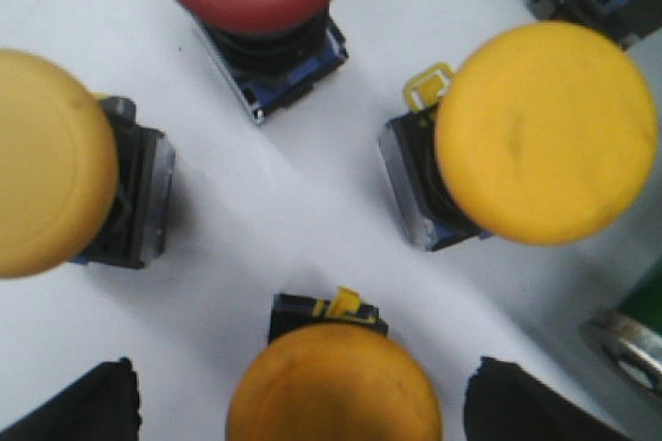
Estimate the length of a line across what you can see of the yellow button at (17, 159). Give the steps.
True span ≈ 3.7 cm
Edges: (17, 52), (17, 275)
Span in pixels = 275 - 52 = 223 px
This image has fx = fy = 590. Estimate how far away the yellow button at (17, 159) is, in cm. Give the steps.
Depth = focal length · true span / span in pixels = 590 · 3.7 / 223 = 9.8 cm
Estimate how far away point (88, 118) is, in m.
0.100
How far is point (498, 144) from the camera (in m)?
0.103
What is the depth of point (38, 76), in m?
0.099
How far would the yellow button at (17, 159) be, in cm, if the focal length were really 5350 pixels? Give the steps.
Depth = focal length · true span / span in pixels = 5350 · 3.7 / 223 = 88.8 cm
